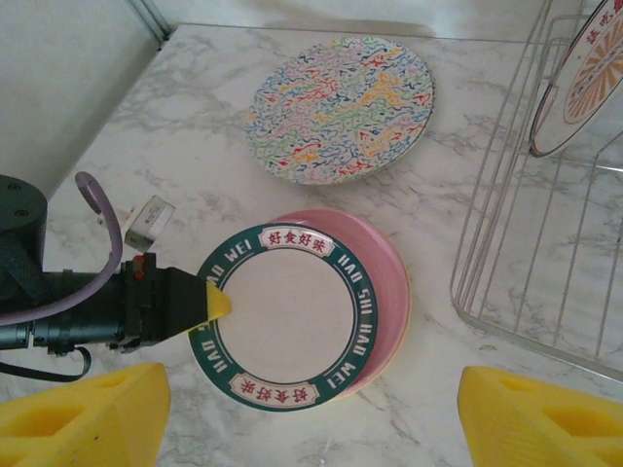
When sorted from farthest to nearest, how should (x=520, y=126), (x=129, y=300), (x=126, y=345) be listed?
(x=520, y=126) > (x=126, y=345) > (x=129, y=300)

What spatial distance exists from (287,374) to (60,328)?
0.600 ft

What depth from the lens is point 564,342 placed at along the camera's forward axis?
0.336m

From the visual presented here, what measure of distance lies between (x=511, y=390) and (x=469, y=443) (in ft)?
0.074

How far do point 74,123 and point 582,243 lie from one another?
0.815 meters

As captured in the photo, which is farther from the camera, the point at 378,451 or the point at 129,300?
the point at 378,451

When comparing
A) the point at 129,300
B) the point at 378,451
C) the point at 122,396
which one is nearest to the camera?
the point at 122,396

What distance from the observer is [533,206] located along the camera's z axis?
39.5 cm

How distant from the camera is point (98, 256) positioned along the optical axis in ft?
1.793

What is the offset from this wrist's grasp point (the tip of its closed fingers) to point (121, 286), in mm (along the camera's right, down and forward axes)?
(-147, 2, 201)

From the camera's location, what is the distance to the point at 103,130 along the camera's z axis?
2.221ft

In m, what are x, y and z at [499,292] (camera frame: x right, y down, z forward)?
(0.183, 0.054, 0.370)

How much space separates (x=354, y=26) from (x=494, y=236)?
39.3 centimetres

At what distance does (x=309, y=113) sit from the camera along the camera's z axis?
20.65 inches

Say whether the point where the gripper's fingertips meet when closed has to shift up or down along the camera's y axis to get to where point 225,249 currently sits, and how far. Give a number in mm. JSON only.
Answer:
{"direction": "up", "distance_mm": 23}

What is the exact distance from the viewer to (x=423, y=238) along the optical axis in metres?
0.416

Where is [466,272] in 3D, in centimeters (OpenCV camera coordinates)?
(15.5, 3.6, 38.1)

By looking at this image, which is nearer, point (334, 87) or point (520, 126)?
point (520, 126)

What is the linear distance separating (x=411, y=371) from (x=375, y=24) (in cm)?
48.6

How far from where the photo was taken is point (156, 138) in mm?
623

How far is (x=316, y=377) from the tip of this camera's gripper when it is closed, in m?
0.261

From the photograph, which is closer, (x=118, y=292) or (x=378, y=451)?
(x=118, y=292)

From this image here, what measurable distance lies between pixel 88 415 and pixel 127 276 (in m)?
0.245

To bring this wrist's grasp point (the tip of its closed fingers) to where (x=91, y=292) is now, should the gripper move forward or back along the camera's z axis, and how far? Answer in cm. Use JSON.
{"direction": "forward", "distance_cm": 15.9}

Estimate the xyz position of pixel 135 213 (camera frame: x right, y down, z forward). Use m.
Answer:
(-0.152, -0.020, 0.330)

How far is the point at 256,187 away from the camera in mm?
516

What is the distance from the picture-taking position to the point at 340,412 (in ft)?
1.193
